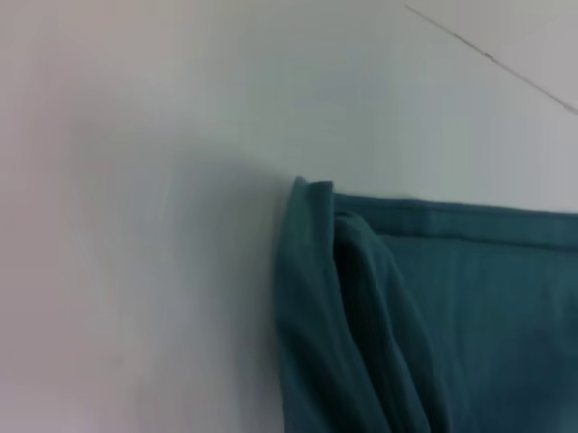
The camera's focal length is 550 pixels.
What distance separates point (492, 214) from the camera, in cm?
I'd say 34.9 centimeters.
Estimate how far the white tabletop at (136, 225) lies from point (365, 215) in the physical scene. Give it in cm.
It comes to 12.4 centimeters.
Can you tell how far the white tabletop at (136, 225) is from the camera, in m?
Close to 0.210 meters.
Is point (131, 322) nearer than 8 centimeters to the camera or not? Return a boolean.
false
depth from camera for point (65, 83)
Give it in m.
About 0.207 meters from the camera.
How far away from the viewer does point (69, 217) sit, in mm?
197 millimeters from the camera.
